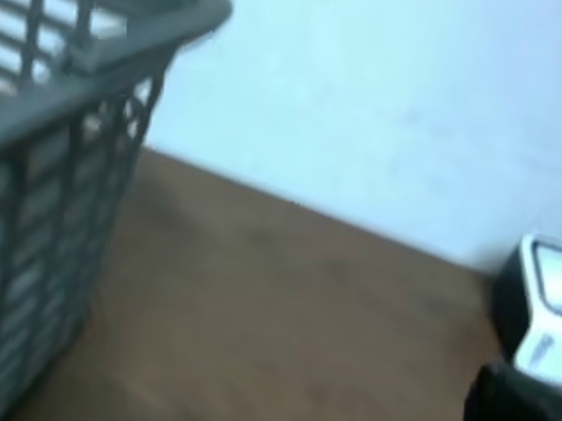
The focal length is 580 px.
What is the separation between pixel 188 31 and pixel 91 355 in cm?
28.5

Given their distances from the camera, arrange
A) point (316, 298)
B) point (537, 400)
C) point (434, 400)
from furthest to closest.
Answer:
point (316, 298) > point (434, 400) > point (537, 400)

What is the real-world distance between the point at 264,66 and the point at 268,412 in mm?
369

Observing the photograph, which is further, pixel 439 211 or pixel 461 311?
pixel 439 211

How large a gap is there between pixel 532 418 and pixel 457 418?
46.5 cm

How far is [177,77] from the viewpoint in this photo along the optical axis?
2.172 feet

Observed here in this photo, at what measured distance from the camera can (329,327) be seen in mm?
550

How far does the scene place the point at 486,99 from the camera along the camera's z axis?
0.627 metres

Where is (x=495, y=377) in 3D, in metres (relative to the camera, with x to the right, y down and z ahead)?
(0.032, 0.025, 0.095)

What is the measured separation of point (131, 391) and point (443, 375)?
285mm

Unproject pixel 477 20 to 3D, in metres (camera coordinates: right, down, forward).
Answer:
(0.187, -0.185, 0.591)

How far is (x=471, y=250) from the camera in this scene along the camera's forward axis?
71.5cm

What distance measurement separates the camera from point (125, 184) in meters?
0.318

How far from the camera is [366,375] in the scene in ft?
1.691

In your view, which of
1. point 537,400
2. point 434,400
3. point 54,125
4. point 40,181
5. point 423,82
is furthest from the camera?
point 423,82

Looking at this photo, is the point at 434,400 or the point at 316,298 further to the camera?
the point at 316,298

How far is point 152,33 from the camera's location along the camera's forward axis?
0.720ft

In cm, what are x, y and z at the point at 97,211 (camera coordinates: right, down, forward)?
(-9.7, 0.1, 29.5)

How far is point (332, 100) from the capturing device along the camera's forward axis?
65.1cm

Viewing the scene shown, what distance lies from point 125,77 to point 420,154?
50.8 centimetres

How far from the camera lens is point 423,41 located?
0.608m

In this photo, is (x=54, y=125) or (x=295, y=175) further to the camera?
(x=295, y=175)

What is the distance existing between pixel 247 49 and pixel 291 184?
0.559 ft
